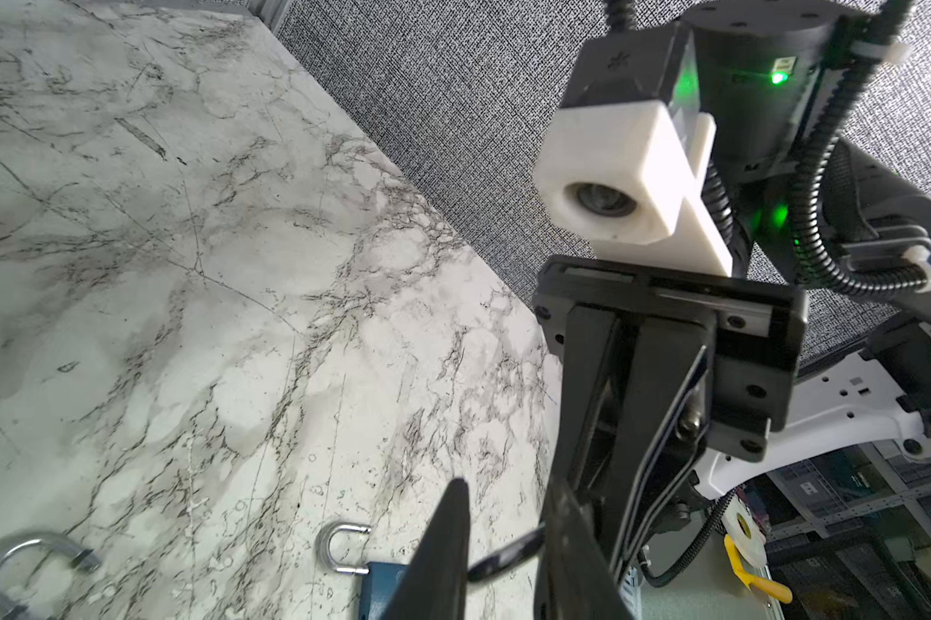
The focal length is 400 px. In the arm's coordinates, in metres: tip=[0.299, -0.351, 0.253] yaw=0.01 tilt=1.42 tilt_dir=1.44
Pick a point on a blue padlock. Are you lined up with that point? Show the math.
Blue padlock: pixel (379, 573)
Spot straight below the gripper: (502, 503)
Offset right in the picture ≈ 0.095 m, after correcting for the viewing angle (in raw pixels, the point is left of the landing spot)
Offset up in the picture ≈ 0.057 m, after correcting for the viewing angle (in raw pixels, the point is below the landing spot)
Picture right, in the arm's axes = (cos(yaw), sin(yaw)) = (cos(0.01), sin(0.01)) = (1.000, 0.010)
Picture up, in the arm's axes = (-sin(yaw), cos(yaw)) = (-0.010, 1.000)
Move = offset right × picture right + offset up × picture up = 0.095 × (1.000, 0.010) + 0.057 × (-0.010, 1.000) = (0.094, 0.058) m
Goal = tip + move = (0.299, -0.351) + (0.094, 0.058) = (0.393, -0.293) m
Distance to move = √(0.094² + 0.058²) = 0.110 m
Lined up (within 0.02 m)? 0.110 ≥ 0.02, so no
